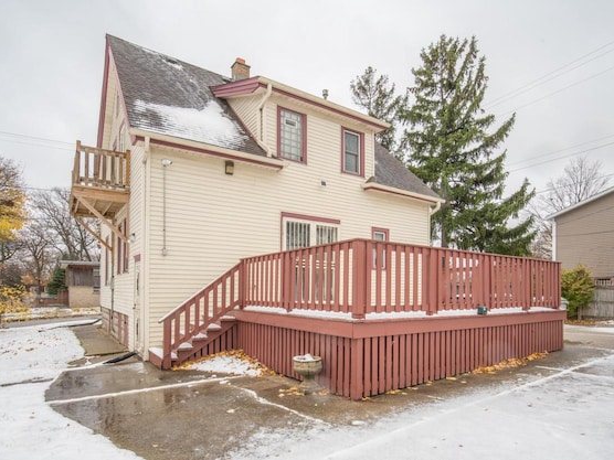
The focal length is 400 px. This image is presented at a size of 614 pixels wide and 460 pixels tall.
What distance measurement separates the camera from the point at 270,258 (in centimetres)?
733

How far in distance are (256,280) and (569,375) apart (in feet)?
18.3

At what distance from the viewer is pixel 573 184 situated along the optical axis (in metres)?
36.5

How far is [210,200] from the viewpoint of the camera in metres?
8.77

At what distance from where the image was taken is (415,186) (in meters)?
13.5

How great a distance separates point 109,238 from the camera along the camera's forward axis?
1281 centimetres

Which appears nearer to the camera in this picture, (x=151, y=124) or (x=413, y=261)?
(x=413, y=261)

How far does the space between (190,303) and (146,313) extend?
115 cm

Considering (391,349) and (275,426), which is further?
(391,349)

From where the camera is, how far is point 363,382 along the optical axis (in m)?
5.36

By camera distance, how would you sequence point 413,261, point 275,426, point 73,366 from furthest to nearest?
1. point 73,366
2. point 413,261
3. point 275,426

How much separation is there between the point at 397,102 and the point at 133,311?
2211 centimetres

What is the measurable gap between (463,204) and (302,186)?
1330 centimetres

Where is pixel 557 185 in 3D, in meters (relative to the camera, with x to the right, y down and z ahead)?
(23.36, -4.13, 37.73)

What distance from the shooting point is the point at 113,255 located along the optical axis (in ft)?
38.3

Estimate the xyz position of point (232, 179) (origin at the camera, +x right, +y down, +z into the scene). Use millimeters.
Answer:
(-1726, -1175, 9147)

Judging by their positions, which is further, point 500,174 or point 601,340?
point 500,174

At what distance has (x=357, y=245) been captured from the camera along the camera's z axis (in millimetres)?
5410

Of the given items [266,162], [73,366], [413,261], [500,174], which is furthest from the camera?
[500,174]

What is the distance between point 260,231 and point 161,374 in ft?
12.9

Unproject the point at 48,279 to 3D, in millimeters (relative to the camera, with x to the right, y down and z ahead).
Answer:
(-29235, 5608, 44118)

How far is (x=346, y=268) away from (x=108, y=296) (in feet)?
32.3

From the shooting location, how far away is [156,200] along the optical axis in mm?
7995
